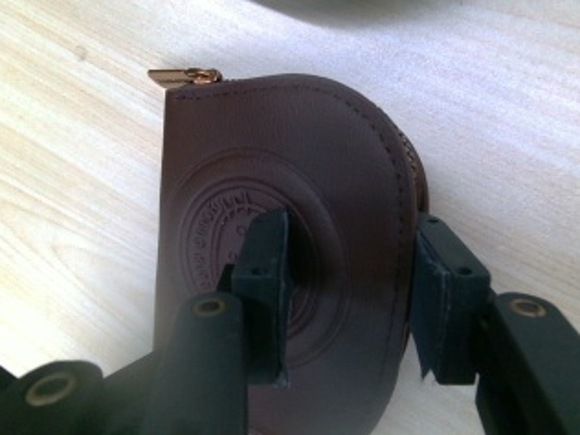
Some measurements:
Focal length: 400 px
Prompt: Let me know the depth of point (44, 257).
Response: Somewhere near 17.8 cm.

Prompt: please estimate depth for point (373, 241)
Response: Approximately 8.9 cm.

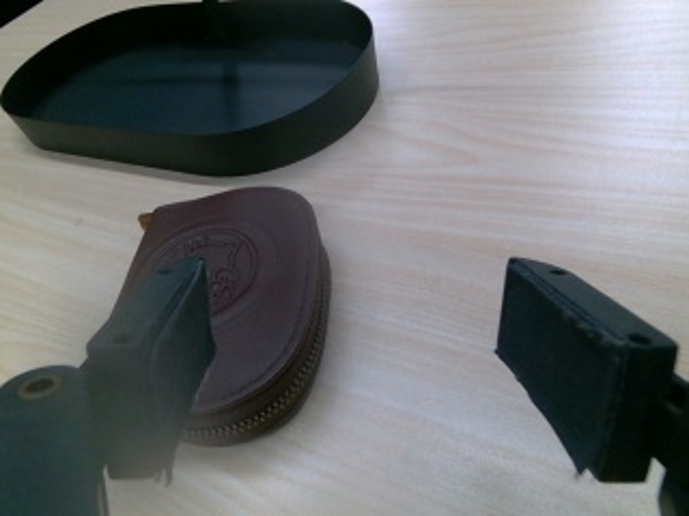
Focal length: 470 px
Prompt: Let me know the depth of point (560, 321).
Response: Somewhere near 8.2 cm.

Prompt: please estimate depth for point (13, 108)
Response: Approximately 33.2 cm.

